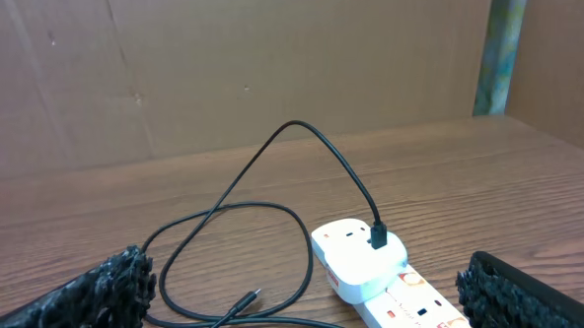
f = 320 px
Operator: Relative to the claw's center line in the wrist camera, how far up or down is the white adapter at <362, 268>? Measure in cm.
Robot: down 12.7
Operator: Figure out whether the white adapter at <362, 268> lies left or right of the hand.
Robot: right
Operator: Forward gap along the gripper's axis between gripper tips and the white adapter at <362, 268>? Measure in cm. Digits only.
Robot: 12.7
